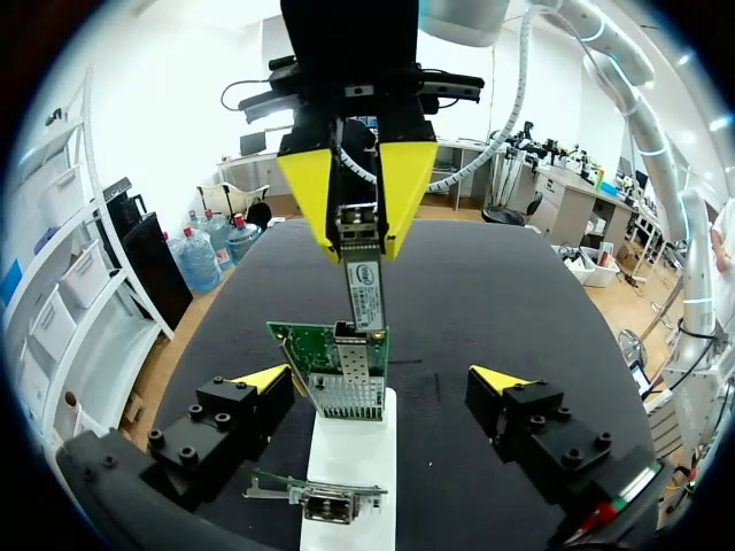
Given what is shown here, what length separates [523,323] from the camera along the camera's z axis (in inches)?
12.04

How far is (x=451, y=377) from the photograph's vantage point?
0.250m

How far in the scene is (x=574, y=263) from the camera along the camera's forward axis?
4.560ft

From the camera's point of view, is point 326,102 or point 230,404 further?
point 326,102

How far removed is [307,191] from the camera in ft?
0.344

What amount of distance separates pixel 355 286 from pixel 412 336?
21.2 centimetres

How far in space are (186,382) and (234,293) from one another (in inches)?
6.98

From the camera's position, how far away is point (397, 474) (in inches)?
6.59

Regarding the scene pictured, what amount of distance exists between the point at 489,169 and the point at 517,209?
2.012 ft

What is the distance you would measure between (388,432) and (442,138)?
8.740ft

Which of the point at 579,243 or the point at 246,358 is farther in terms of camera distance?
the point at 579,243

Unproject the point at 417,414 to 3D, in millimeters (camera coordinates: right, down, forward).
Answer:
(39, 136, 217)

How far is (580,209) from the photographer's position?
4.324 ft

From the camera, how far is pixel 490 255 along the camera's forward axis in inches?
17.20

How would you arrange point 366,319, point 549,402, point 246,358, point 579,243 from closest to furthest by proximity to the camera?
point 549,402 < point 366,319 < point 246,358 < point 579,243

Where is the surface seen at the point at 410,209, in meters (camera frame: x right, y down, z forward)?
(0.014, -0.031, 0.102)

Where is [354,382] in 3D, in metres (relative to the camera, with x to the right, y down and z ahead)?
(-0.016, 0.065, 0.144)

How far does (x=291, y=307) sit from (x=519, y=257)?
0.435 m

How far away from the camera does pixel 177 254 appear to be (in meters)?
1.224

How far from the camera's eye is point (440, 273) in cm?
39.3

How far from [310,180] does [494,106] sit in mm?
2985

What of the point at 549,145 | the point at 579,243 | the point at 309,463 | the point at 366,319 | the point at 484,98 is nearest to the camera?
the point at 366,319

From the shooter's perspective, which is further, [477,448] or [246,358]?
[246,358]
